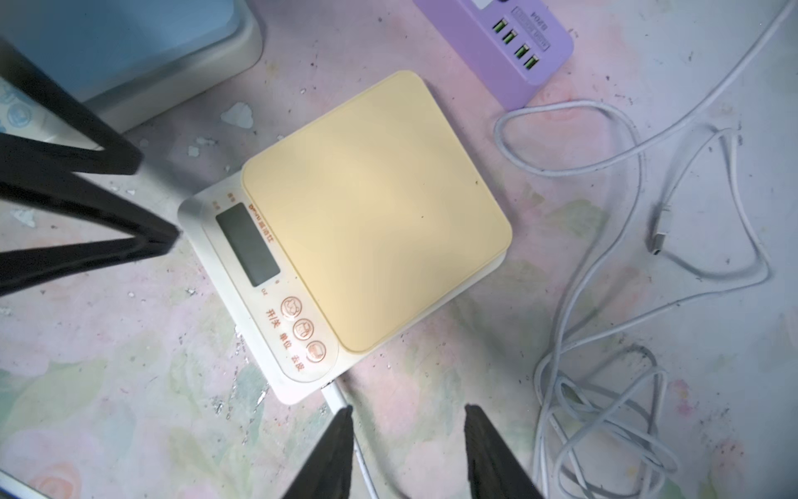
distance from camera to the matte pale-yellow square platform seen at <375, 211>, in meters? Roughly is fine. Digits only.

0.17

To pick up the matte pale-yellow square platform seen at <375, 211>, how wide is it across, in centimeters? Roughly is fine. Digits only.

17

